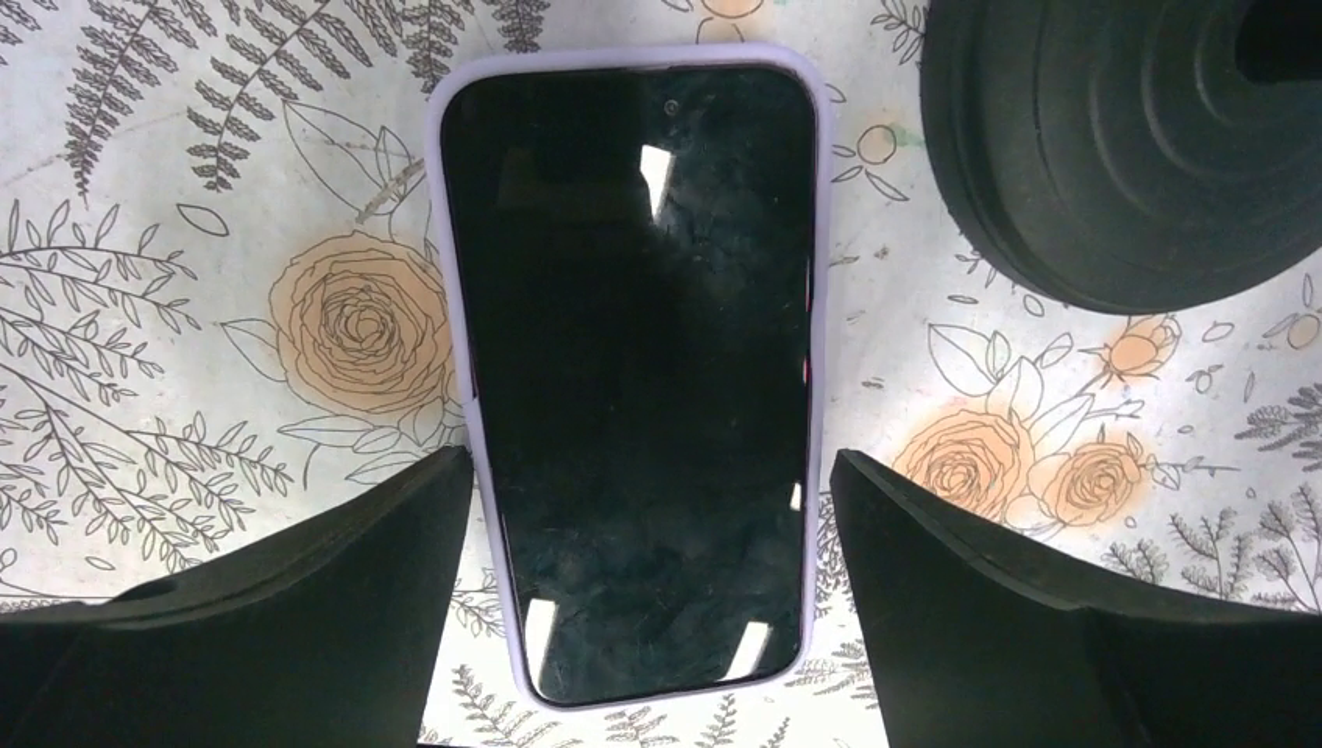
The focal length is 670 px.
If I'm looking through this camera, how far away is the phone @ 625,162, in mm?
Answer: 127
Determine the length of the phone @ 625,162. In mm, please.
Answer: 149
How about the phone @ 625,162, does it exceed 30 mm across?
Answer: Yes.
